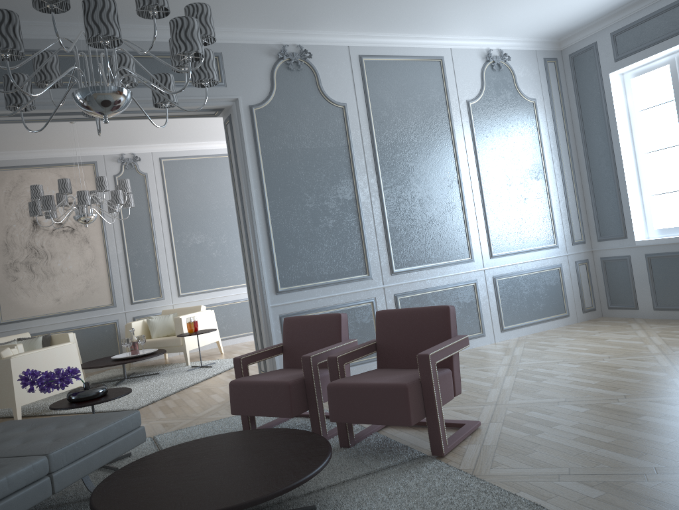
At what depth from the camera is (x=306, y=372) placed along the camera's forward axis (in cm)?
305

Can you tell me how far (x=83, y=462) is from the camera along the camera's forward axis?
2.38 meters

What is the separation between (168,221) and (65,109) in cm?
382

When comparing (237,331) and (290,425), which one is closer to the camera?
(290,425)

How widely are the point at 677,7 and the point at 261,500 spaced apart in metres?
4.94

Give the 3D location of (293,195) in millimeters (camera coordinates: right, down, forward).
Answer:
(-356, -379, 4540)

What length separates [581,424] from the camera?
9.14 ft

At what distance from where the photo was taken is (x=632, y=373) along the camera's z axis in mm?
3543

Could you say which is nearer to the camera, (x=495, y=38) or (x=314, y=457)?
(x=314, y=457)

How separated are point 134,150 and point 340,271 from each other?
13.8 feet

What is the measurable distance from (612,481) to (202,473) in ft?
4.89

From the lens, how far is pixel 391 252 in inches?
191

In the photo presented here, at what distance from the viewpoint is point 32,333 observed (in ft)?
22.8

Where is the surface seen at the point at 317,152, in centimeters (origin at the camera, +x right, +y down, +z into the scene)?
(-17, -73, 466)

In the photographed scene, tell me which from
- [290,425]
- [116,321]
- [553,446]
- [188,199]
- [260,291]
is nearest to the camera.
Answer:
[553,446]

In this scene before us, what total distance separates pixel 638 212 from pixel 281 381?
13.1 ft

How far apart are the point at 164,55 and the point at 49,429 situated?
2680 millimetres

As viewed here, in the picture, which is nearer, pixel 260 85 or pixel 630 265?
pixel 260 85

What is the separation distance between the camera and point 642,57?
199 inches

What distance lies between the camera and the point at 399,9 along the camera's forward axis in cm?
447

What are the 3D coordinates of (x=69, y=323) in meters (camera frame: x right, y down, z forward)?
(-3.27, 0.95, 7.11)

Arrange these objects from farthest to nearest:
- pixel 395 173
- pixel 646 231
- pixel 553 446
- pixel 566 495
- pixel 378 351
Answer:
pixel 646 231 → pixel 395 173 → pixel 378 351 → pixel 553 446 → pixel 566 495

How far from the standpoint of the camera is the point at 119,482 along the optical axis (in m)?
2.17
